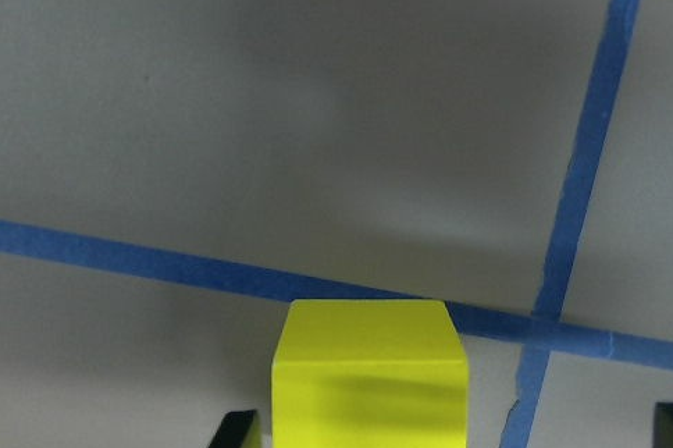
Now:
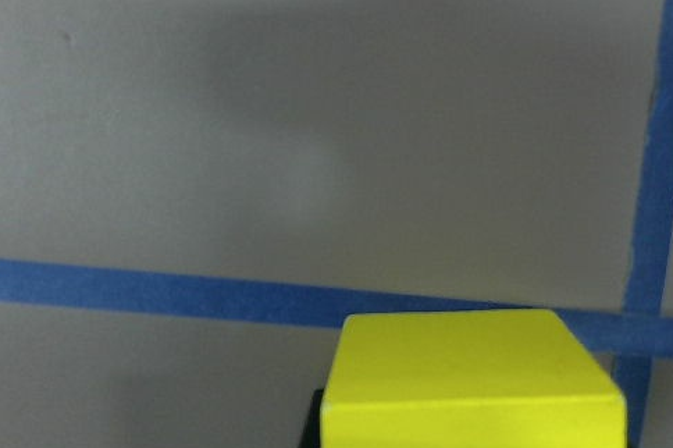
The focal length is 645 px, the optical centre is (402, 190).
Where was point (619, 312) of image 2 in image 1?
[529, 315]
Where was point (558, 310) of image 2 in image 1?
[485, 307]
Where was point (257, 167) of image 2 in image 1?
[275, 179]
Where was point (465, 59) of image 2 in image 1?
[437, 116]
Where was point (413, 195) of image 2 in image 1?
[388, 211]
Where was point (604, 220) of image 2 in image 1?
[526, 245]
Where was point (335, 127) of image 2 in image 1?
[336, 155]
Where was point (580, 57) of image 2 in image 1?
[522, 124]
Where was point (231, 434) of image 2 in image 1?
[233, 373]
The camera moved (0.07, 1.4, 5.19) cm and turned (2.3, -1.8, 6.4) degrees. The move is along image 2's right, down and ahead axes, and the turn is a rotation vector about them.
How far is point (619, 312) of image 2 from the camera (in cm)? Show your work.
In image 1: (529, 315)
Lens distortion: small
Corrected for the turn = (529, 315) rotated by (-2.3, 1.8, -6.4) degrees = (566, 327)
Parallax in x = 566 - 619 = -53 px
Pixels from centre = 566 - 402 = 164 px
Depth = (focal length × move right - pixels from centre × move ahead) / parallax = (645 × 0.07 - 164 × 5.19) / (-53) = (45.15 - 851.16) / (-53) = -806.01 / (-53) = 15.2 cm
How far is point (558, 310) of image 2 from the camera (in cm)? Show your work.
In image 1: (485, 307)
Lens distortion: small
Corrected for the turn = (485, 307) rotated by (-2.3, 1.8, -6.4) degrees = (521, 323)
Parallax in x = 521 - 558 = -37 px
Pixels from centre = 521 - 402 = 119 px
Depth = (focal length × move right - pixels from centre × move ahead) / parallax = (645 × 0.07 - 119 × 5.19) / (-37) = (45.15 - 617.61) / (-37) = -572.46 / (-37) = 15.5 cm
